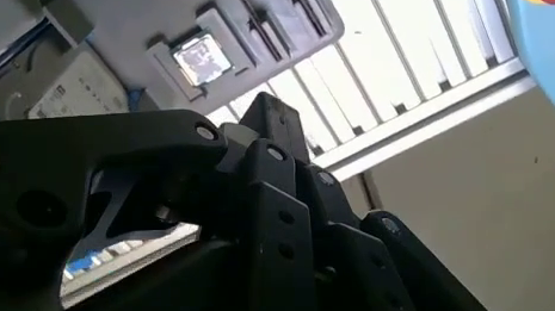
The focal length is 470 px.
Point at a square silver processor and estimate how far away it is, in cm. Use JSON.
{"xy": [202, 60], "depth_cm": 35.5}
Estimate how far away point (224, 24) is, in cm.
34.2
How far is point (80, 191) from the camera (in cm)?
7.7
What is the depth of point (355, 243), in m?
0.092
